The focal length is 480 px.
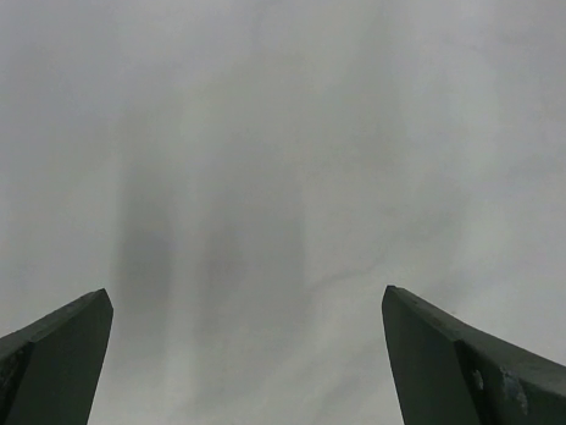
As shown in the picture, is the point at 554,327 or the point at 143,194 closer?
the point at 143,194

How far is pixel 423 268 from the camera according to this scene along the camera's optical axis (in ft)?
0.730

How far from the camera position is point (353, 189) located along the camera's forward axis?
221 millimetres

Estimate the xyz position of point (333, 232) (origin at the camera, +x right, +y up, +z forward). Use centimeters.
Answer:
(2.2, -0.9, 21.7)

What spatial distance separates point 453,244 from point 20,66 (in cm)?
20.9

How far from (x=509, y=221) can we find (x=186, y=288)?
153 mm

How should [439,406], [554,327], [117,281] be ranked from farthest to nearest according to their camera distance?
[554,327] > [117,281] > [439,406]

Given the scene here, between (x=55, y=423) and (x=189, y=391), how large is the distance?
0.105 metres

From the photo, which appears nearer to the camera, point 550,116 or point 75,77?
point 75,77

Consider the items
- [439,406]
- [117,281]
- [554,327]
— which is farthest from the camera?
[554,327]

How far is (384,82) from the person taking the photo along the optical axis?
8.97 inches

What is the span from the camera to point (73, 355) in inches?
4.43

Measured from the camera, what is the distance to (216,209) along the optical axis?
0.210 meters

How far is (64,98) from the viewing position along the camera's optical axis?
0.669 ft

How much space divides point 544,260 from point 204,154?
0.167 metres

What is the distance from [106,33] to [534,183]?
8.23 inches

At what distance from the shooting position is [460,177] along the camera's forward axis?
0.230 m

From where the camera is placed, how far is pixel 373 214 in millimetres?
221

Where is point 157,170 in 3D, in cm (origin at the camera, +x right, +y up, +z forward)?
(-5.5, 1.8, 20.8)

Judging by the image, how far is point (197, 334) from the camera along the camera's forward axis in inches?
8.02

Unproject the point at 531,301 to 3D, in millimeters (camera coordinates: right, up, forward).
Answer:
(116, -42, 229)

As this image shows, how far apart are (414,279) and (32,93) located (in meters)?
0.188

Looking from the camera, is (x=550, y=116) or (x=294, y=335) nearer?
(x=294, y=335)
